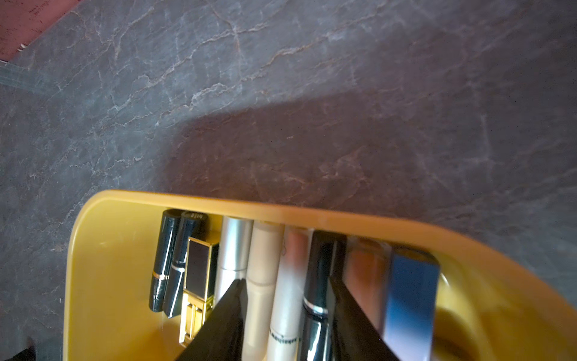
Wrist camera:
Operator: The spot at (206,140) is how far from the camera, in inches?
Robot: Roughly 6.9 inches
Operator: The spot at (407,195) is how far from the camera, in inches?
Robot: Roughly 4.6 inches
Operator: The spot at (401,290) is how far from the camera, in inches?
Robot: Roughly 3.8 inches
